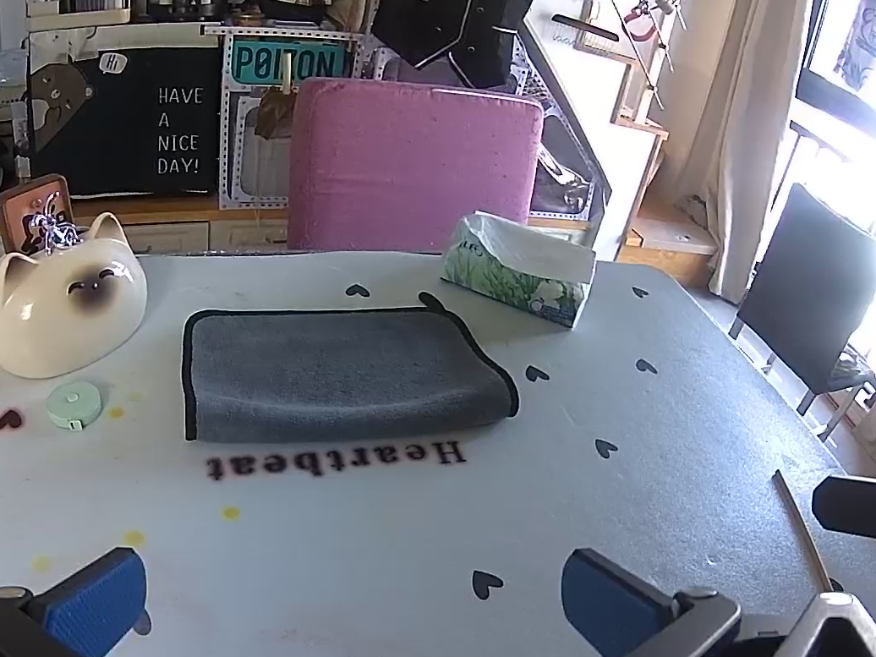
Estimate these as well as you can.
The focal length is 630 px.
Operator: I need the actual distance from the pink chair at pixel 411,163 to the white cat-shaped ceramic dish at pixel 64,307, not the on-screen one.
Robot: The pink chair at pixel 411,163 and the white cat-shaped ceramic dish at pixel 64,307 are 138.4 centimetres apart.
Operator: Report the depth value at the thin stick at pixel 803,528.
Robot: In this image, the depth of the thin stick at pixel 803,528 is roughly 51.9 centimetres.
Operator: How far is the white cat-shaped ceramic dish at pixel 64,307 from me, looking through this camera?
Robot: The distance between the camera and the white cat-shaped ceramic dish at pixel 64,307 comes out to 51.7 centimetres.
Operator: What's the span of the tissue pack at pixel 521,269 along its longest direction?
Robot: From one end to the other, the tissue pack at pixel 521,269 is roughly 17.4 centimetres.
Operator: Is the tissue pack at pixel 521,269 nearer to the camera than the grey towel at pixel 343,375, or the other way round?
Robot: Of the grey towel at pixel 343,375 and the tissue pack at pixel 521,269, nearest the camera position is the grey towel.
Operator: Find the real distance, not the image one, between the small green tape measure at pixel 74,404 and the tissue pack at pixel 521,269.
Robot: The real-world distance between the small green tape measure at pixel 74,404 and the tissue pack at pixel 521,269 is approximately 49.2 centimetres.
